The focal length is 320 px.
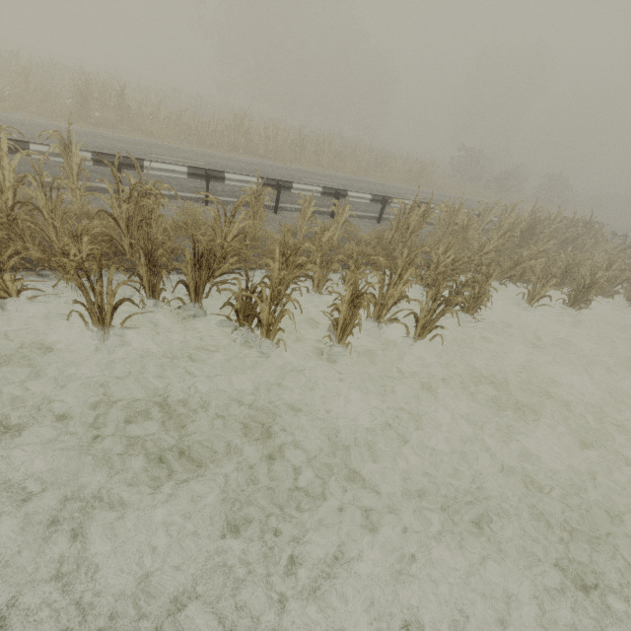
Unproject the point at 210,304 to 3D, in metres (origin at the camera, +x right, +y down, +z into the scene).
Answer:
(-2.04, -0.22, 6.14)

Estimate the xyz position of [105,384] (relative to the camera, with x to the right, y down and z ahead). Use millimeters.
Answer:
(-2825, 924, 4254)

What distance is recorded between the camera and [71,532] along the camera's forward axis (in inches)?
114

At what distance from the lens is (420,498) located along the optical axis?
156 inches

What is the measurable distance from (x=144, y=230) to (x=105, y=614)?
4.85m

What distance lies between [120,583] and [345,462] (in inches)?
99.7

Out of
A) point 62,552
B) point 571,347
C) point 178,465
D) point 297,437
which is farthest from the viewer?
point 571,347

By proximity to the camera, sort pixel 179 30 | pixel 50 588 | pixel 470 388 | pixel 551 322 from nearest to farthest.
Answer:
pixel 50 588 < pixel 470 388 < pixel 551 322 < pixel 179 30

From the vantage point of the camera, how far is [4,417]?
3.58 m

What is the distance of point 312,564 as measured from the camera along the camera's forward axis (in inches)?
123

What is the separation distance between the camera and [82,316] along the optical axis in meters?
4.21

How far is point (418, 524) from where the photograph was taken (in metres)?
3.70

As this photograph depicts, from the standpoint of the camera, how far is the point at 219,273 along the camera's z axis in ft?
17.9

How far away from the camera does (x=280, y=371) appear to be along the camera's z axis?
5.24 metres

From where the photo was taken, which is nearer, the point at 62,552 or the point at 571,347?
the point at 62,552

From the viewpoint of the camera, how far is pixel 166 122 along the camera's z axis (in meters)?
17.8

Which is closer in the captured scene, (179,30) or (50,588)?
(50,588)

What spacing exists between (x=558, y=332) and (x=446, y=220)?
4889 millimetres

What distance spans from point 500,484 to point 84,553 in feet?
16.1

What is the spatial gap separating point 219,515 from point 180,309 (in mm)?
3073

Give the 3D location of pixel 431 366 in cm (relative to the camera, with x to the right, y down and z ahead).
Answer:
(234, 103, 637)

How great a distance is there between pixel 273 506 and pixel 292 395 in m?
1.63

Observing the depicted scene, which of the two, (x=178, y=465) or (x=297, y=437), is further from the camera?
(x=297, y=437)
